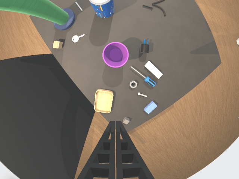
Is the can sitting left or right of the fingertips? left
Quick one: lateral offset from the jaws to the plug, in cm? No need to be exact. Use signs: + is right. 10
sideways move needed to align with the block at [153, 69], in cm? No need to be exact. Count right as positive. 14
How far are the gripper fingertips from the tray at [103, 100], in cm? No need to be exact. 33
What advance is still needed to bring the fingertips level with the screwdriver at [147, 79], in cm? No need to be exact. 28
